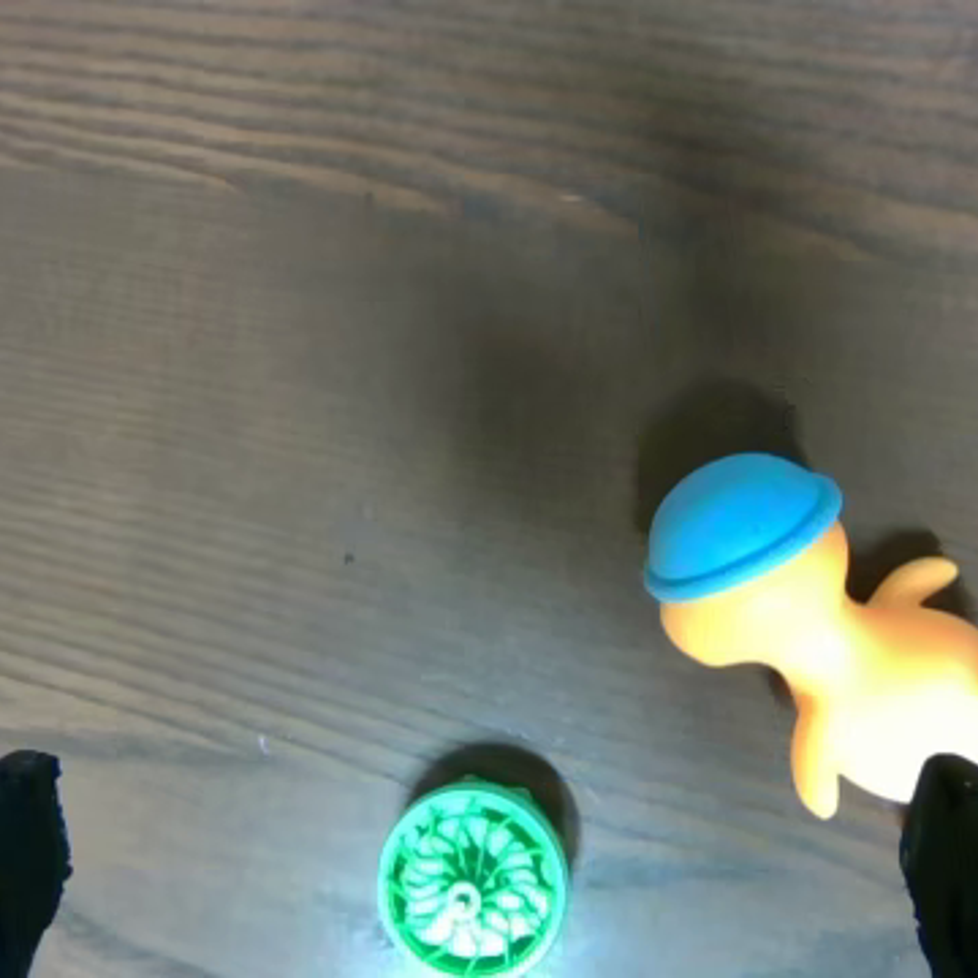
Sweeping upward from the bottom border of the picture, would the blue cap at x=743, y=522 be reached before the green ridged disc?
no
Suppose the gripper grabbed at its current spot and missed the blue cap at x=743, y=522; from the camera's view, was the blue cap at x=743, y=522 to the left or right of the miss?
right
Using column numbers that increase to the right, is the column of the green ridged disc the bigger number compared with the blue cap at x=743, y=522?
no
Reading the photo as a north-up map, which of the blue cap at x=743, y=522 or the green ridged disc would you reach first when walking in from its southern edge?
the green ridged disc
